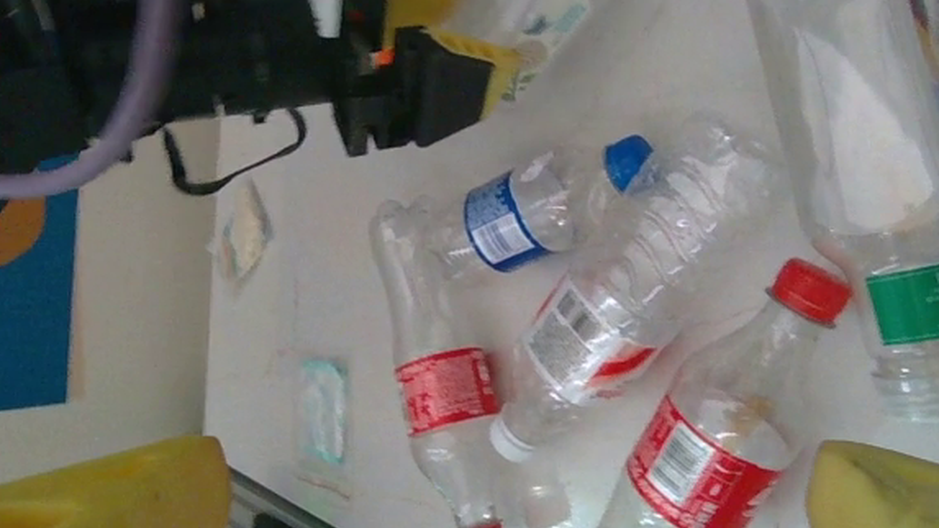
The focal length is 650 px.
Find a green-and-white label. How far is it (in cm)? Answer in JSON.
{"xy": [923, 304], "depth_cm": 23.7}
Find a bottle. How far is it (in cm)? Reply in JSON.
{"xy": [726, 432], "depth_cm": 27.4}
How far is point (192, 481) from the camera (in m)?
0.084
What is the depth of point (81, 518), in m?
0.067
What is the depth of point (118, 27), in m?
0.260
